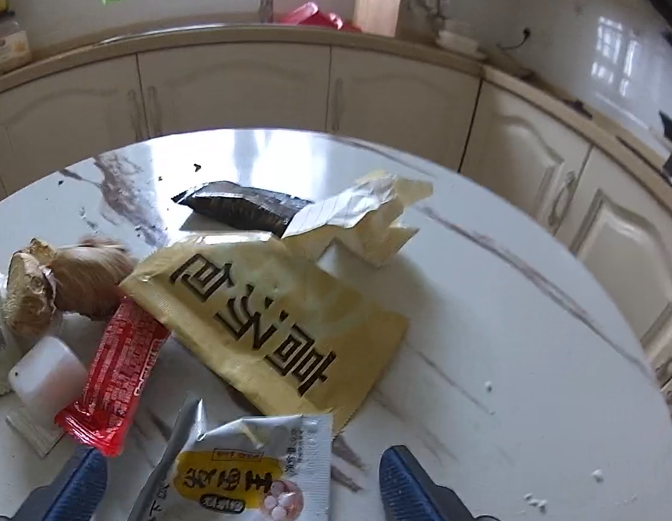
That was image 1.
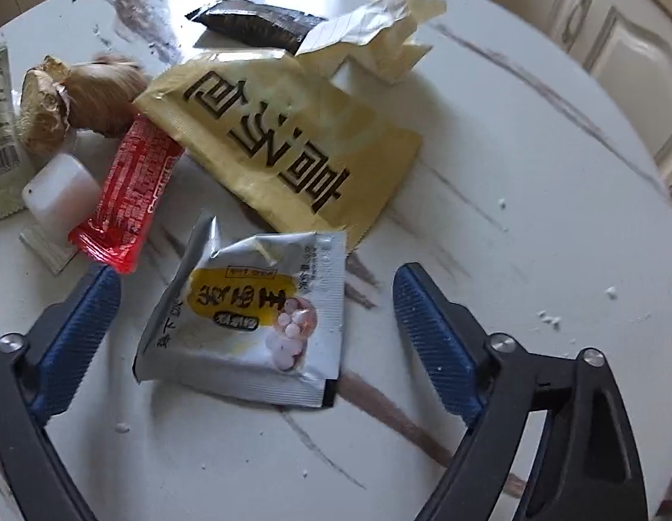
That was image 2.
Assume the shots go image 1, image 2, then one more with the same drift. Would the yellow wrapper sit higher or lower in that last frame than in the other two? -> higher
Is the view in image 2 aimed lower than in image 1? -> yes
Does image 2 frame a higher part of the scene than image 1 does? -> no
